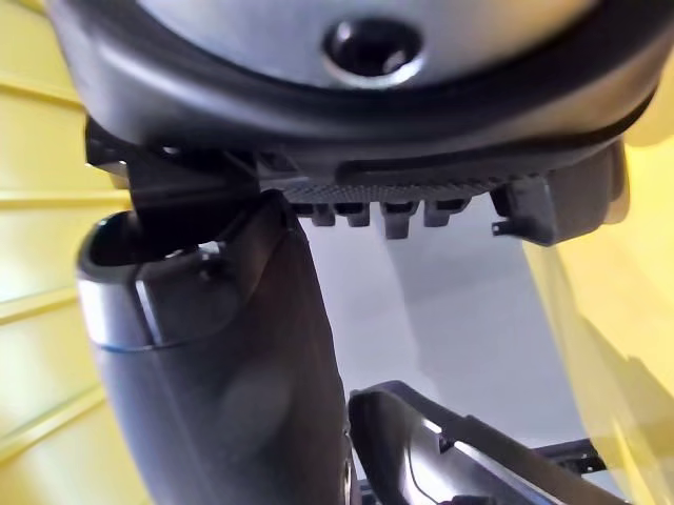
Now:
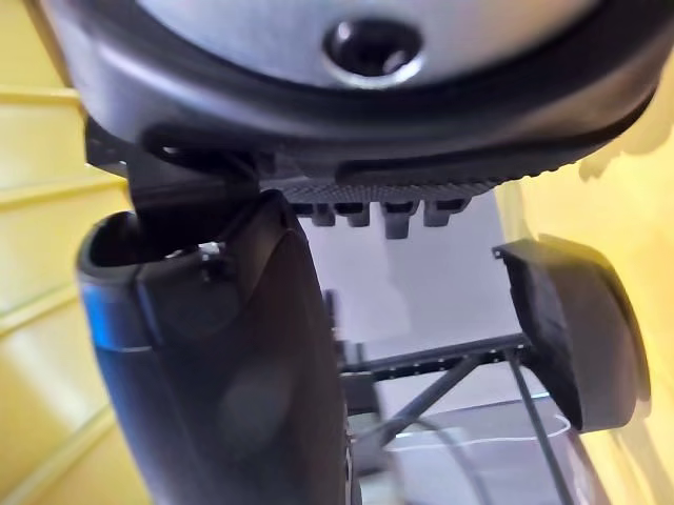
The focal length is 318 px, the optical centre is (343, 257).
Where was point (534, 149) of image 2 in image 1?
on the gripper
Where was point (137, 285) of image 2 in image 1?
on the gripper
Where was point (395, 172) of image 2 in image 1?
on the gripper
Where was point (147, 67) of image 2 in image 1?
on the gripper
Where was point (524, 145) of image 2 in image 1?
on the gripper
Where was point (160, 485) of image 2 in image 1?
on the gripper
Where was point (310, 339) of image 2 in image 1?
on the gripper
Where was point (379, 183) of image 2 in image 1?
on the gripper
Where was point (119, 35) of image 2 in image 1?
on the gripper
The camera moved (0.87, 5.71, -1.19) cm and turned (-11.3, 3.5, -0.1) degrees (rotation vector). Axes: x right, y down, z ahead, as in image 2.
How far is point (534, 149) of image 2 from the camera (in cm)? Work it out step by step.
Same point in image 1: it moves with the camera, so can't triangulate
Estimated depth: about 5.7 cm
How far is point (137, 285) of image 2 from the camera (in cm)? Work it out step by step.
Same point in image 1: it moves with the camera, so can't triangulate
Estimated depth: about 4.8 cm
